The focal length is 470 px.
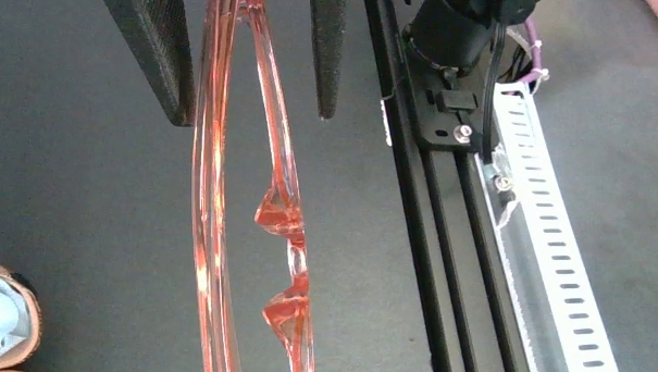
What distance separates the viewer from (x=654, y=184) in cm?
43.0

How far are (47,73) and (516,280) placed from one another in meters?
0.362

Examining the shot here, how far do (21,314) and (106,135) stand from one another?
0.133 meters

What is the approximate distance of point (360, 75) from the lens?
403mm

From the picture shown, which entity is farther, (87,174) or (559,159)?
(559,159)

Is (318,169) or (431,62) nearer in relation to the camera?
(318,169)

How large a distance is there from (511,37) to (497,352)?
0.299m

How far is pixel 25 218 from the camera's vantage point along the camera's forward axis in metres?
0.275

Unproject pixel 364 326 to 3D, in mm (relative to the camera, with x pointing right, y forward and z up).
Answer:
(22, 302, -90)

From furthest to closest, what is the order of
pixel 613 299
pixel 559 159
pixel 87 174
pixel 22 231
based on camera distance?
pixel 559 159, pixel 613 299, pixel 87 174, pixel 22 231

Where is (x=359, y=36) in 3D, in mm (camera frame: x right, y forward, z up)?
(24, 425, 131)

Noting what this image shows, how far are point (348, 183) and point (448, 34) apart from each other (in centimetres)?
14.1

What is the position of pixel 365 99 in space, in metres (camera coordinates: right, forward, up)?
(0.028, 0.392, 0.070)

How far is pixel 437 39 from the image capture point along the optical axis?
0.385m

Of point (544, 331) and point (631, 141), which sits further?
point (631, 141)

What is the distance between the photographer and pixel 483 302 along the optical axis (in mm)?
331

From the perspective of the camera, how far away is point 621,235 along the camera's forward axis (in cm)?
39.2

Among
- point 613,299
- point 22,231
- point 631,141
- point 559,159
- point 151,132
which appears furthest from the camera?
point 631,141

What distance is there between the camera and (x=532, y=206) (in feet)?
1.249

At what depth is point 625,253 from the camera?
1.261 ft

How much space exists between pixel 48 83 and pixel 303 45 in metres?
0.195

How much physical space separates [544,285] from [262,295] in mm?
205

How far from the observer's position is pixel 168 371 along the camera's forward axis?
10.14 inches
